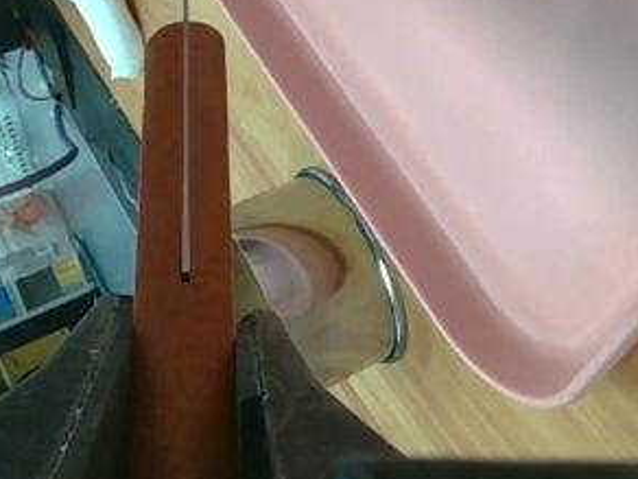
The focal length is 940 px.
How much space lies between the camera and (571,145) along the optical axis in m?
0.17

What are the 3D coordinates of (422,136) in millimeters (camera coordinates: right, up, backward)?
(23, 24, -218)

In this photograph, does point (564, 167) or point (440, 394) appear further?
point (440, 394)

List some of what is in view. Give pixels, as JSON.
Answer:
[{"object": "metal ring", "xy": [328, 270]}]

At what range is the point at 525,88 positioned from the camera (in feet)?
0.57

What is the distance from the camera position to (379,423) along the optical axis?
345 millimetres

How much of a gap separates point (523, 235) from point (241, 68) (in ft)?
0.51

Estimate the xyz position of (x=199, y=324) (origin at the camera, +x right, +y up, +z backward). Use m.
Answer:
(-0.016, -0.011, -0.125)

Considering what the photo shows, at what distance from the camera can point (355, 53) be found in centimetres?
23.1

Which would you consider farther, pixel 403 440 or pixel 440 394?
pixel 403 440

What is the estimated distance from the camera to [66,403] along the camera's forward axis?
0.329 feet

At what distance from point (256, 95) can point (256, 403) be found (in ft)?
0.75

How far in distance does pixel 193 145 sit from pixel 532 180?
0.07 meters

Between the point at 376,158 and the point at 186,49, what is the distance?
90 millimetres

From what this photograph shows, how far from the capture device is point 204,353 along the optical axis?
119 mm

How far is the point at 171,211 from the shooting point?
0.14 m

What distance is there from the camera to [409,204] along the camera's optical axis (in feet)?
0.76

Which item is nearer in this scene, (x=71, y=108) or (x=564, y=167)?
(x=564, y=167)
